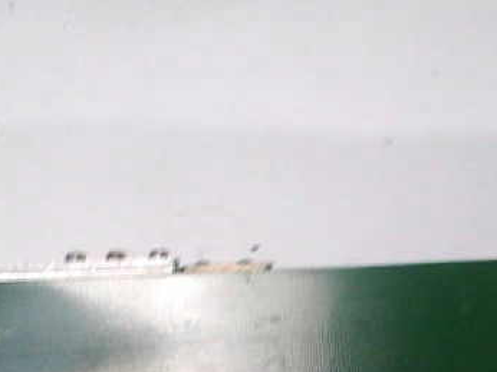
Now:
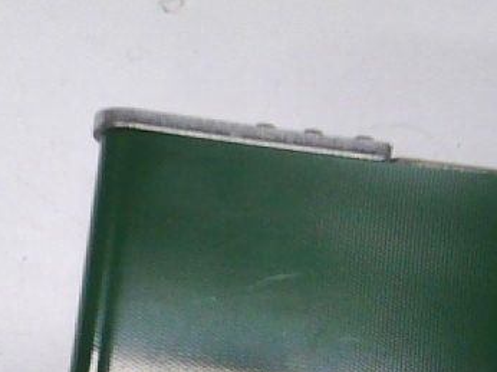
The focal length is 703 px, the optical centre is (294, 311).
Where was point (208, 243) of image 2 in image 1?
[39, 362]
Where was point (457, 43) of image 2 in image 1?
[240, 133]
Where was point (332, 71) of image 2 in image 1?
[137, 171]
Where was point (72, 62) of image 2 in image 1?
out of view
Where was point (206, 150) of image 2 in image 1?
[25, 286]
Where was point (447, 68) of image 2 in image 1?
[235, 155]
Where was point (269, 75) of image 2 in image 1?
[82, 182]
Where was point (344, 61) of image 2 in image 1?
[146, 161]
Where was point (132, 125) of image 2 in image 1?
out of view
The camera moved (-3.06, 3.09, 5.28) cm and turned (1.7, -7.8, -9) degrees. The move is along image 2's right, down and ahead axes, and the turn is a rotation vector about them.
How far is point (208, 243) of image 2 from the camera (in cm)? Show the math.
In image 1: (39, 362)
Lens distortion: small
With the camera's turn undone = (39, 362) rotated by (-1.7, 7.8, 9) degrees = (136, 349)
Parallax in y = 349 - 243 = 106 px
Pixels from centre = 349 - 311 = 38 px
Depth = (focal length * move down - pixels from centre * move ahead) / parallax = (703 * 3.09 - 38 * 5.28) / 106 = (2172.27 - 200.64) / 106 = 1971.63 / 106 = 18.6 cm
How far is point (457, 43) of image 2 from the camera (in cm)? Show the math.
In image 1: (240, 133)
Lens distortion: small
With the camera's turn undone = (240, 133) rotated by (-1.7, 7.8, 9) degrees = (362, 156)
Parallax in y = 156 - 43 = 113 px
Pixels from centre = 156 - 311 = -155 px
Depth = (focal length * move down - pixels from centre * move ahead) / parallax = (703 * 3.09 - (-155) * 5.28) / 113 = (2172.27 - (-818.4)) / 113 = 2990.67 / 113 = 26.5 cm
